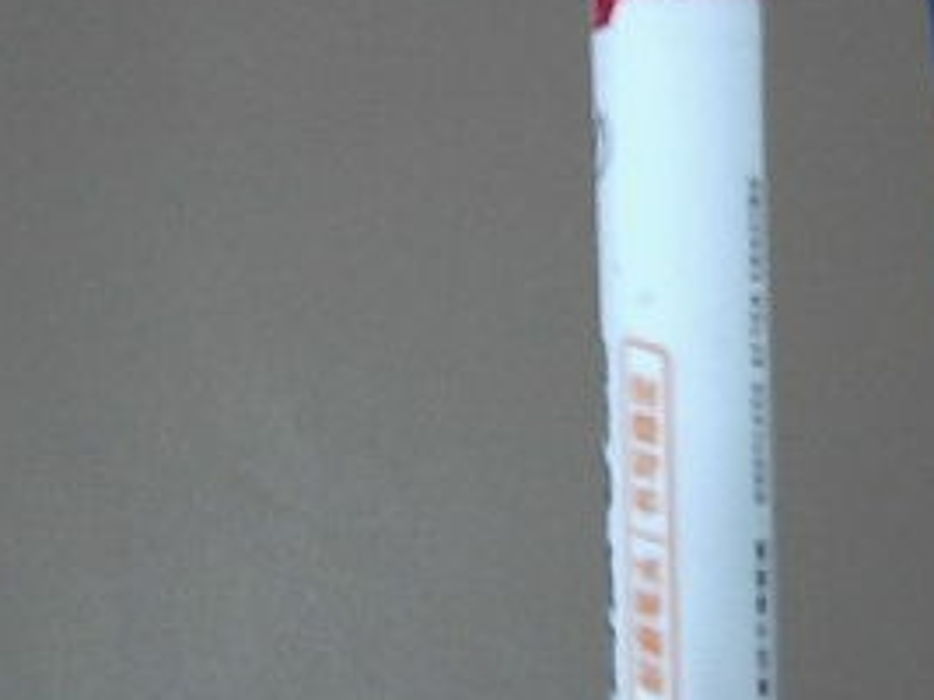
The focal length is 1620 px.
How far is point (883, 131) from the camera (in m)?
0.366
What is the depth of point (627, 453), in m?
0.132
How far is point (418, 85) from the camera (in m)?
0.386
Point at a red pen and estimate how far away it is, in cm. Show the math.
Location: (683, 439)
Edges: (606, 430), (771, 427)
Size in the image = √((771 - 606)² + (430 - 427)²) = 165 px
Real size ≈ 1.3 cm
Depth = focal length × real size / size in the image = 1620 × 1.3 / 165 = 12.8 cm
